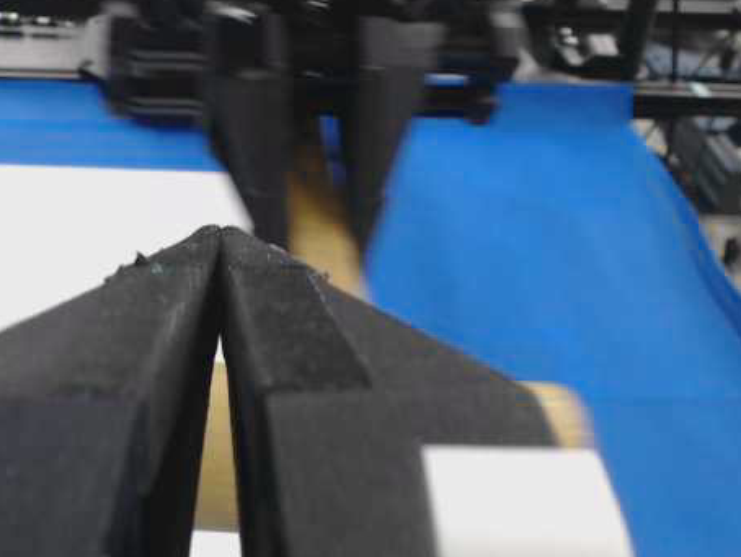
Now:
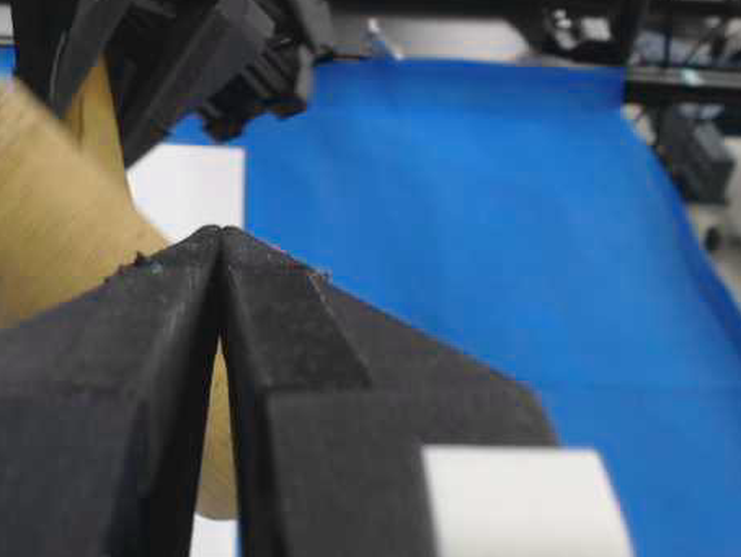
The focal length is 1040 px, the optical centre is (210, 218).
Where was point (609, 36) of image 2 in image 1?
[616, 52]
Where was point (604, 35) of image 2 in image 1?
[611, 50]
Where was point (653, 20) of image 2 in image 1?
[660, 34]
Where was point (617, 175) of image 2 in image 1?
[629, 190]
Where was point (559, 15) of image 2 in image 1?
[565, 32]
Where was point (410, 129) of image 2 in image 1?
[420, 150]
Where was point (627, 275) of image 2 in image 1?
[641, 289]
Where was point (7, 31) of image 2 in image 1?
[18, 64]
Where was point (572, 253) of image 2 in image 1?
[585, 269]
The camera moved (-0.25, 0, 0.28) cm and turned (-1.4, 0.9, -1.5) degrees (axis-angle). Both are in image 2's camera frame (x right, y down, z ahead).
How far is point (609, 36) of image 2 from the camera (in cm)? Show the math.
Same point in image 1: (616, 52)
Lens distortion: small
Corrected for the turn = (616, 52) rotated by (1.4, -0.9, 1.5) degrees = (603, 37)
Shift in x = 603 - 609 = -6 px, too small to triangulate
Depth by eye ≈ 85.5 cm
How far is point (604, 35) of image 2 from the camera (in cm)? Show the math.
Same point in image 1: (611, 50)
Lens distortion: small
Corrected for the turn = (611, 50) rotated by (1.4, -0.9, 1.5) degrees = (599, 35)
Shift in x = 599 - 604 = -5 px, too small to triangulate
Depth by eye ≈ 85.8 cm
